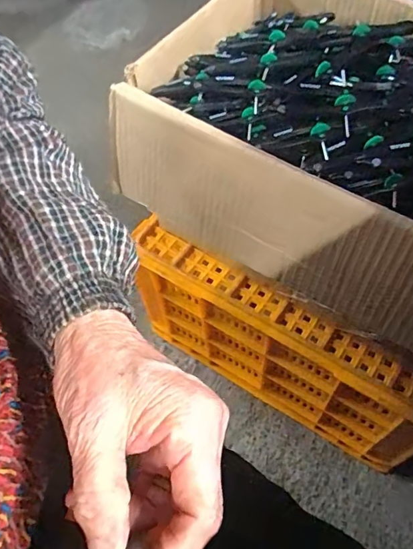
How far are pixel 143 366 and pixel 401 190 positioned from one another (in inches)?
10.94

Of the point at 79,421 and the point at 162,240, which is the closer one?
the point at 79,421

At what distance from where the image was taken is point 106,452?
0.187 m

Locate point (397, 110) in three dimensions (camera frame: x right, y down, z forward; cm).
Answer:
(16.6, -14.1, 40.5)

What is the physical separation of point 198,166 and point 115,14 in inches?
58.46

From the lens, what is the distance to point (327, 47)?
46.5 centimetres

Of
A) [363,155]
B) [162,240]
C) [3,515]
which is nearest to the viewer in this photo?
[3,515]

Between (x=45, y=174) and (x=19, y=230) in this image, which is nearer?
(x=19, y=230)

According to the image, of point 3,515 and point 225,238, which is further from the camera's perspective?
point 225,238

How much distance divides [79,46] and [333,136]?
1419 mm

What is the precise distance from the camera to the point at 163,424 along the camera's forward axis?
188mm

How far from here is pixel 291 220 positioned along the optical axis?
0.414 m

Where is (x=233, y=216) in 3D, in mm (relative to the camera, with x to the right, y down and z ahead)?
(27, -55, 455)

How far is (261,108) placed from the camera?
439mm

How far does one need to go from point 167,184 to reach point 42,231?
244 mm

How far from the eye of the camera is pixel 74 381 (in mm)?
205

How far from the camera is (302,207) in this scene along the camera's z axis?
398 mm

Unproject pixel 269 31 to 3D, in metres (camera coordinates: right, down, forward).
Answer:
(0.066, -0.251, 0.495)

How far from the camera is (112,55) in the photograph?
1.522 meters

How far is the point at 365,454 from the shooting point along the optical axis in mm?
724

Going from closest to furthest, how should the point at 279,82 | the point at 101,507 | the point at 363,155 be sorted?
the point at 101,507
the point at 363,155
the point at 279,82

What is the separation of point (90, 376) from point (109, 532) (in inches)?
2.45

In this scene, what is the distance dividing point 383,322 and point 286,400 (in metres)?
0.385
